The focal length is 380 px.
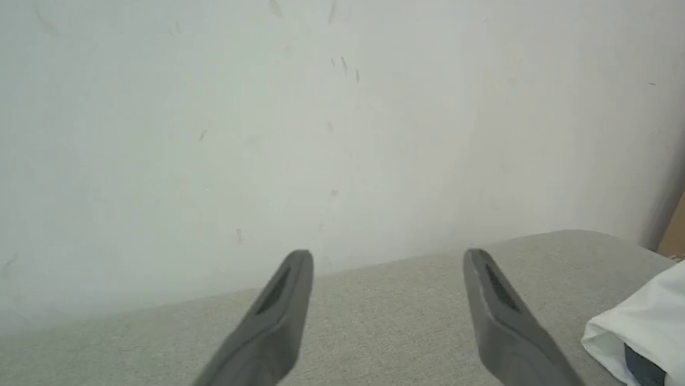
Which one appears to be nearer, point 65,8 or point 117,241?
point 65,8

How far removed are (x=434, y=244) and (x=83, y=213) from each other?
1.571 ft

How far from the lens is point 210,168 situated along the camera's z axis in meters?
0.481

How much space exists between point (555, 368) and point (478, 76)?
0.564 metres

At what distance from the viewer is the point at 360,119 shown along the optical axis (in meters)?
0.521

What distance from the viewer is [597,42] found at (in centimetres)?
61.8

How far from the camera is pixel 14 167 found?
41.9 centimetres

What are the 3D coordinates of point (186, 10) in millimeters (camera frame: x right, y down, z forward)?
(-152, -180, 421)

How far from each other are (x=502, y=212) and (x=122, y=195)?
0.575m

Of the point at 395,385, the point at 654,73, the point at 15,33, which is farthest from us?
the point at 654,73

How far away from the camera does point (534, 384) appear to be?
6.0 cm

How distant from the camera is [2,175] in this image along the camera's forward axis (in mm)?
417

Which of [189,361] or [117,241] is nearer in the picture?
[189,361]

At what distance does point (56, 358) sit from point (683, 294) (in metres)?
0.454

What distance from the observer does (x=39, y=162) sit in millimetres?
424

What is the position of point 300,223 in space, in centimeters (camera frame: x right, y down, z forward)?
(-5.7, 4.3, 54.5)

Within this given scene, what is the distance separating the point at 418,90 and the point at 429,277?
0.884 ft

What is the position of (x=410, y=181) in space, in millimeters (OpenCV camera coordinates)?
(104, -17, 583)

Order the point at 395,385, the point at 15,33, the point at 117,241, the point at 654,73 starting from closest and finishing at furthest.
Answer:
1. the point at 395,385
2. the point at 15,33
3. the point at 117,241
4. the point at 654,73

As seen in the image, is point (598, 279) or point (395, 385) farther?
point (598, 279)

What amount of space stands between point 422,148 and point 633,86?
1.596 feet

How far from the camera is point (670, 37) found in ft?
2.234

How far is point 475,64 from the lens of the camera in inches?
21.72
